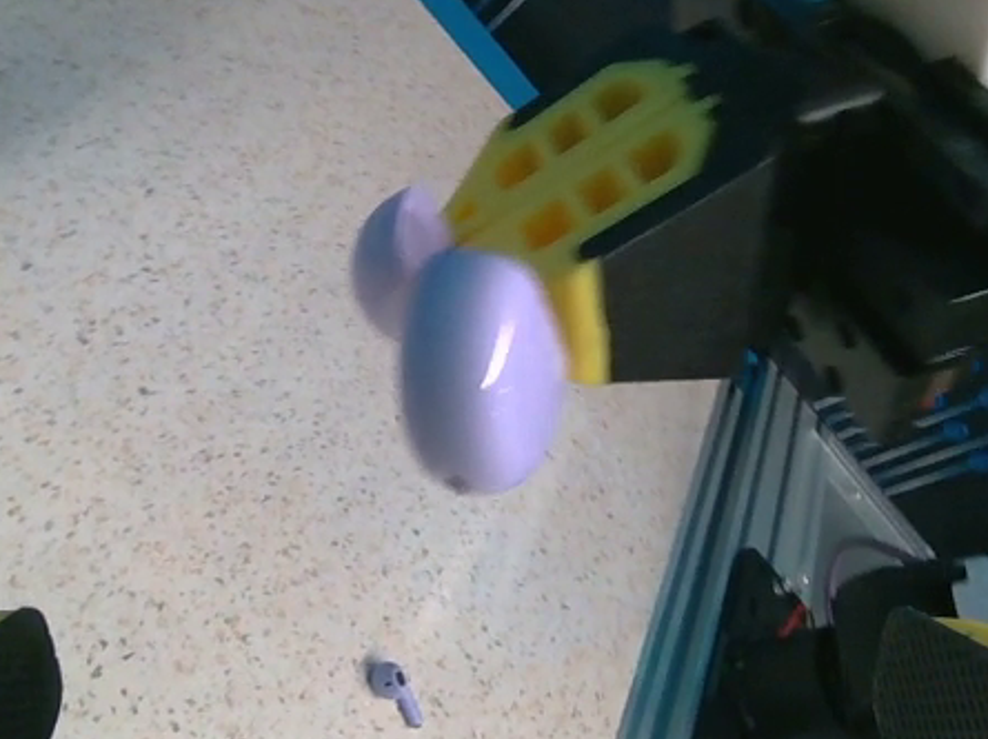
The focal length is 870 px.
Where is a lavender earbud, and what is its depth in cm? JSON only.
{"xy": [389, 677], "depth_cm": 36.1}
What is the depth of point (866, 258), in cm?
16.3
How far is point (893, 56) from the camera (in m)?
0.16
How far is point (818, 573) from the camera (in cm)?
64.4
